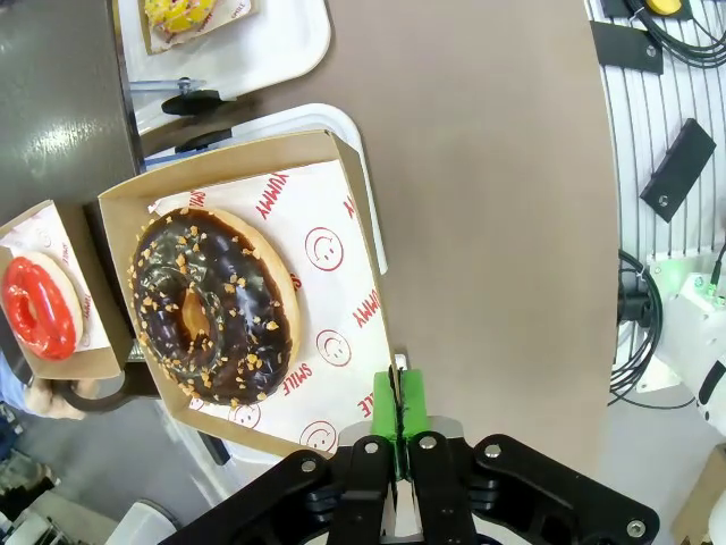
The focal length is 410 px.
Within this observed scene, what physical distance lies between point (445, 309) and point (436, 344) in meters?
0.05

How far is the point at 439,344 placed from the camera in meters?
0.46

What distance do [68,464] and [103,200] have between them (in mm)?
3968

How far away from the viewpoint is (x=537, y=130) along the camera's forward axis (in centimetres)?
35.8

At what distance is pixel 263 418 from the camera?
18.2 centimetres

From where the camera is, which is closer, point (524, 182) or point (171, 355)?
point (171, 355)

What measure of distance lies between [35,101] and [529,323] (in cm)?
51.9

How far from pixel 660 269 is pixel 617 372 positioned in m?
0.17

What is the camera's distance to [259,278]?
0.468ft

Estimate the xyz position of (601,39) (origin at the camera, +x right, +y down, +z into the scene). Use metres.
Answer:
(0.309, -0.308, 0.403)

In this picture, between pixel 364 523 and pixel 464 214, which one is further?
pixel 464 214

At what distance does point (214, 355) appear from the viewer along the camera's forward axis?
0.516 ft

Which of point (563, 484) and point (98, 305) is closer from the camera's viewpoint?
point (563, 484)

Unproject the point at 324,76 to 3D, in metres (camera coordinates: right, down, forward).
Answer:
(-0.037, -0.201, 0.378)

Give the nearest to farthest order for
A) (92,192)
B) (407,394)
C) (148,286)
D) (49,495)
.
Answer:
(407,394) → (148,286) → (92,192) → (49,495)

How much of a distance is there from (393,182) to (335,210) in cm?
27.4

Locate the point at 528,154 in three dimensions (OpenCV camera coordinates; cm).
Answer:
(16.3, -12.0, 36.9)

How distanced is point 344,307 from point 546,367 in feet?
1.26

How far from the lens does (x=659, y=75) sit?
410 millimetres

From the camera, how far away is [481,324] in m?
0.45

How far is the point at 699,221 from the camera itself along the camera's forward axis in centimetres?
46.2

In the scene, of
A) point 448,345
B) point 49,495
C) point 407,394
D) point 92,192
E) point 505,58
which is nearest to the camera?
point 407,394

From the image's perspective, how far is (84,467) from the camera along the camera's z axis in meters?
2.63
